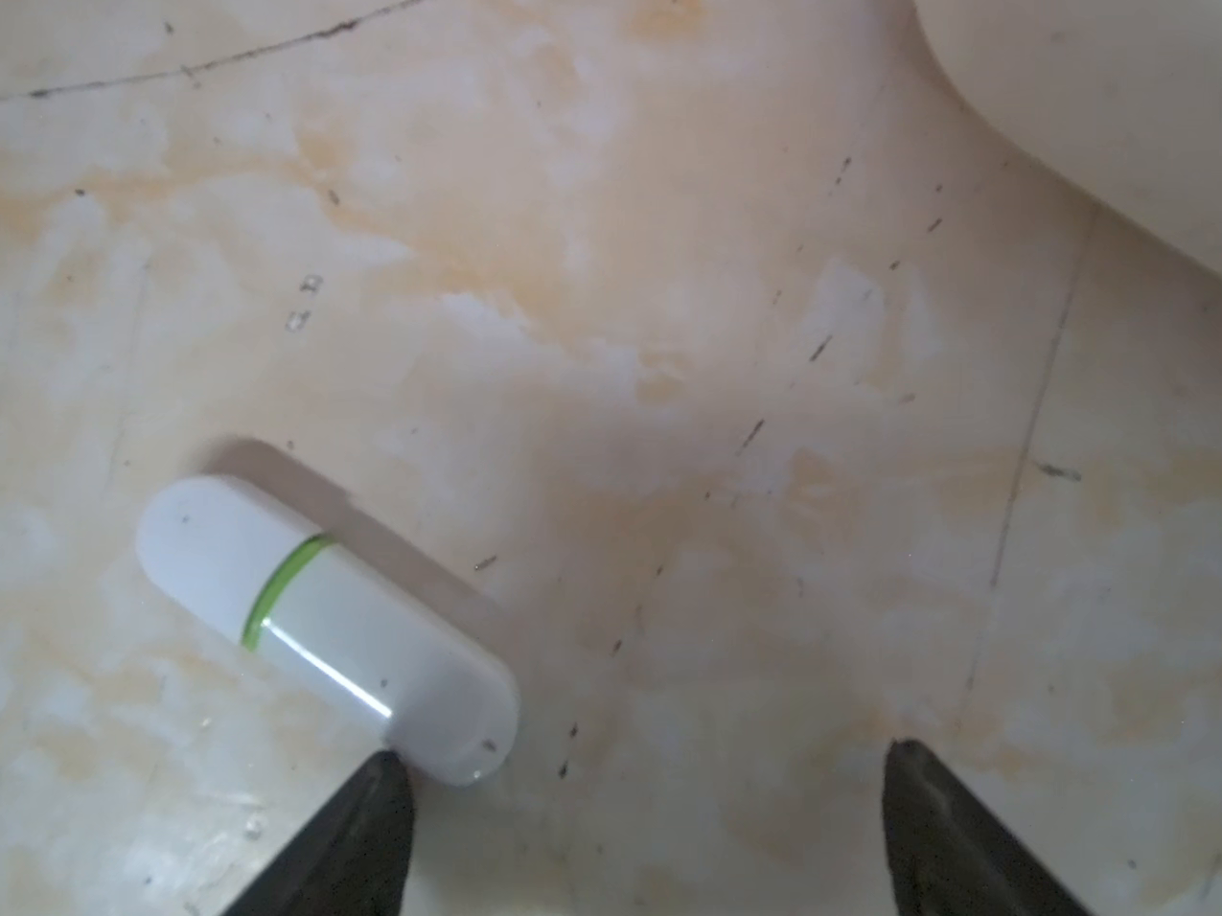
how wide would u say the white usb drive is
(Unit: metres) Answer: 0.018
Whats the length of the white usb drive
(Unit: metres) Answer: 0.063
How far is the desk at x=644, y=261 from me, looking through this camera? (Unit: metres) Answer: 0.103
